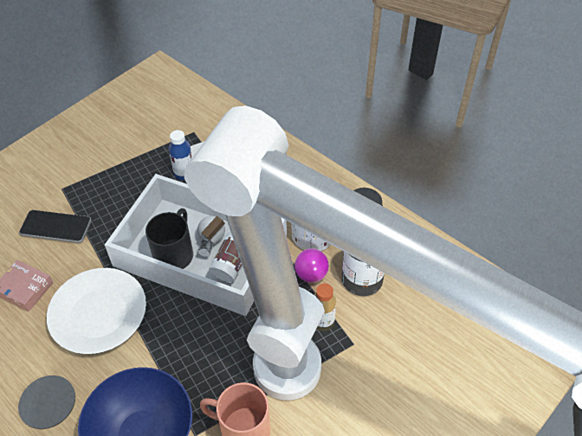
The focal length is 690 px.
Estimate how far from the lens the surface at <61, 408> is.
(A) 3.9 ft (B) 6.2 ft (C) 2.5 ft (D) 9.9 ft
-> (A)
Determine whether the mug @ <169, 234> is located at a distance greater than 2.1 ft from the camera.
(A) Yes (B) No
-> (A)
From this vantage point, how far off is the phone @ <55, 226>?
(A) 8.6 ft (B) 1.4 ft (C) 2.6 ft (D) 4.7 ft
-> (D)
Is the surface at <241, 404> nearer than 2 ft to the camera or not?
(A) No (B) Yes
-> (A)
